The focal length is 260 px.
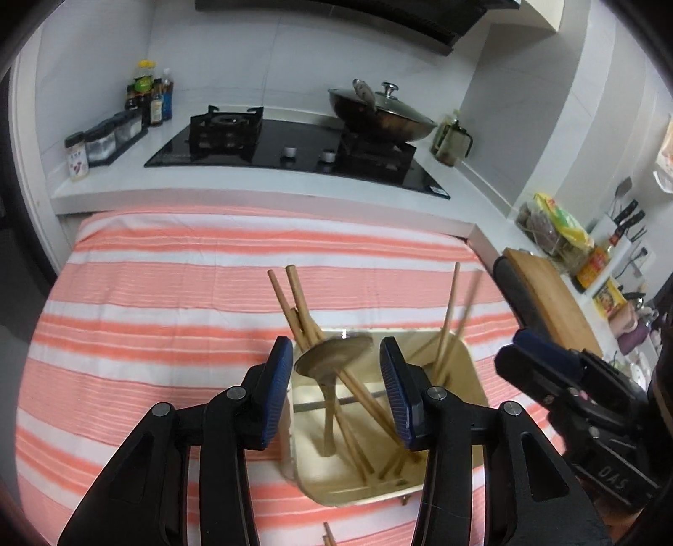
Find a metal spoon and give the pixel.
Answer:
(337, 351)

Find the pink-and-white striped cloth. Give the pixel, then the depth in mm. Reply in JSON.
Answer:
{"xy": [168, 294], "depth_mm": 303}

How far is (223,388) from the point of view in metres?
0.247

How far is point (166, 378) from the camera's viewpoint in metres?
0.232

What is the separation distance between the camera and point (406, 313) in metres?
0.382

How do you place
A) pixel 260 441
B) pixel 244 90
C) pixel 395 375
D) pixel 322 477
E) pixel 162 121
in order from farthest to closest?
pixel 244 90, pixel 162 121, pixel 322 477, pixel 395 375, pixel 260 441

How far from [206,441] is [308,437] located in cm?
21.9

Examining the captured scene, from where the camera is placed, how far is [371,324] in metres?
0.352

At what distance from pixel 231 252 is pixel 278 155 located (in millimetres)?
293

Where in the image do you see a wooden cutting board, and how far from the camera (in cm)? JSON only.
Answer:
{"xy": [551, 294], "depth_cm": 41.1}

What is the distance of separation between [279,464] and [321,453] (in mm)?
46

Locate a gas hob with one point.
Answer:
[295,147]

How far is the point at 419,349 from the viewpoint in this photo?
0.759 feet

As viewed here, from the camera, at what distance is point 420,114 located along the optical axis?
0.593 meters

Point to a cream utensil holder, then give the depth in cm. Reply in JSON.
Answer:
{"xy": [471, 370], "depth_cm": 19.6}

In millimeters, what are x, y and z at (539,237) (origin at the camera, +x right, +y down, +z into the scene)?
(616, -123, 593)

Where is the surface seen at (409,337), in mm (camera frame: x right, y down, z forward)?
(66, 52, 216)

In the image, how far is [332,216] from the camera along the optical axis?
485 millimetres

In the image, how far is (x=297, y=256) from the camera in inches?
16.16

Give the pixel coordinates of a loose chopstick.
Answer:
(328,536)

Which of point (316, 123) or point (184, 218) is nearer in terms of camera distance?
point (184, 218)

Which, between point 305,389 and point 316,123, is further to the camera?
point 316,123

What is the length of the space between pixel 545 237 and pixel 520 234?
0.281 feet
